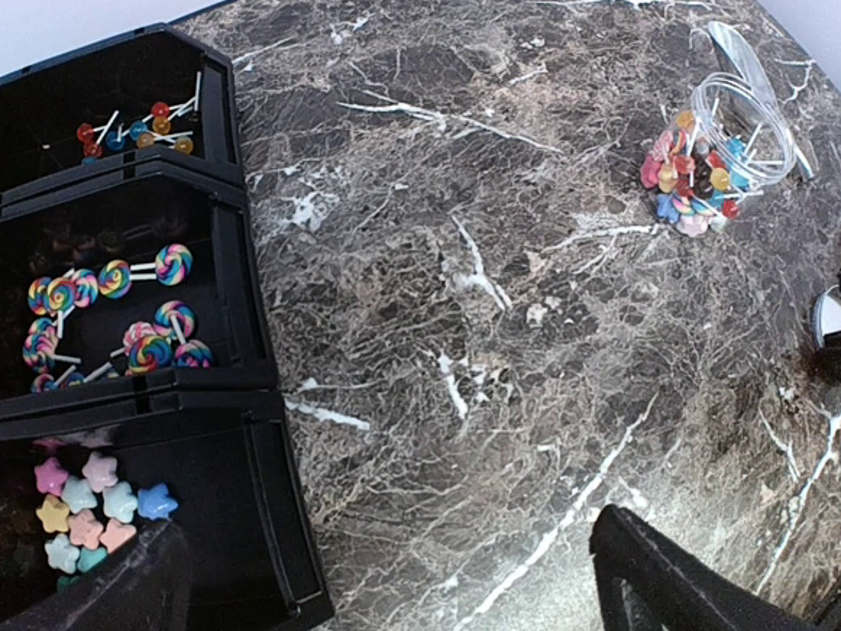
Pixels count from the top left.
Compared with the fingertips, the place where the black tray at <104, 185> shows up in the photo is higher.
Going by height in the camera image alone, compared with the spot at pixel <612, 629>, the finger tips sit higher.
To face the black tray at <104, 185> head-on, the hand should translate 14.9 centimeters left and 4.1 centimeters up.
